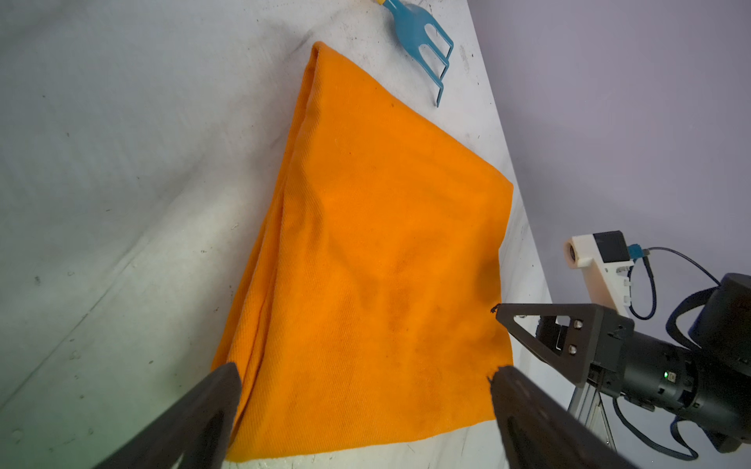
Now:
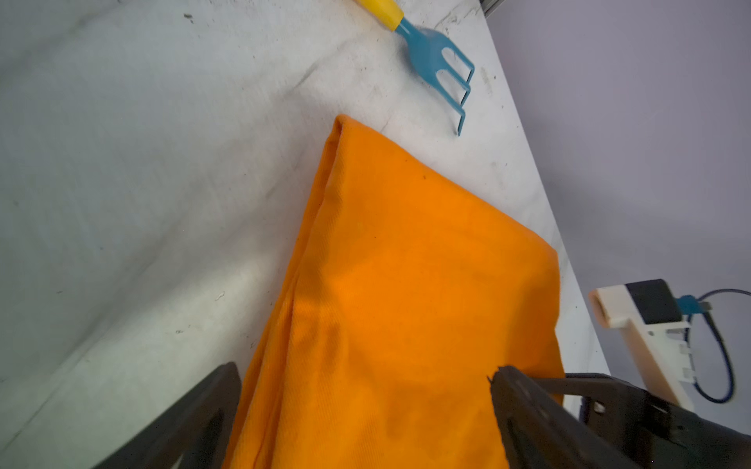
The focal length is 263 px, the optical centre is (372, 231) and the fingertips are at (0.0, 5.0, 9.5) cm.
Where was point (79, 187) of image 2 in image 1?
[115, 123]
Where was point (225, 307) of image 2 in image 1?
[238, 235]
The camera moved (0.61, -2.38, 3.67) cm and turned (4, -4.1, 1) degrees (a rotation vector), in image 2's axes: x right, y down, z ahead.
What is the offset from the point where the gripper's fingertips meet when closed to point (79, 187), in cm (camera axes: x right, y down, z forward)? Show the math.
Match in image 1: (115, 123)
Lens distortion: small
Corrected for the turn = (115, 123) rotated by (-4, 4.1, -1) degrees = (153, 154)
Shift in x = 153 - 79 = 74 px
Pixels from centre = 153 - 372 = -219 px
Depth = (focal length * move right - pixels from centre * move ahead) / shift = (263 * 0.61 - (-219) * 3.67) / 74 = (160.43 - (-803.73)) / 74 = 964.16 / 74 = 13.0 cm
Right of the camera: about -14.5 cm
Down from the camera: about -2.0 cm
Offset = (right, down, depth) - fingertips = (-14.5, -2.0, 13.0) - (0.0, 5.0, 9.5) = (-14.5, -7.0, 3.5) cm
Between the fingers? no
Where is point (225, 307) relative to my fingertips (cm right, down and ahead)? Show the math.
Match in image 1: (238, 235)
Lens distortion: small, but non-square pixels can throw off triangulation
Depth by eye: about 15.1 cm
Right of the camera: about -8.4 cm
Down from the camera: about 4.1 cm
Offset = (right, down, depth) - fingertips = (-8.4, 4.1, 15.1) - (0.0, 5.0, 9.5) = (-8.4, -0.9, 5.6) cm
Between the fingers? no
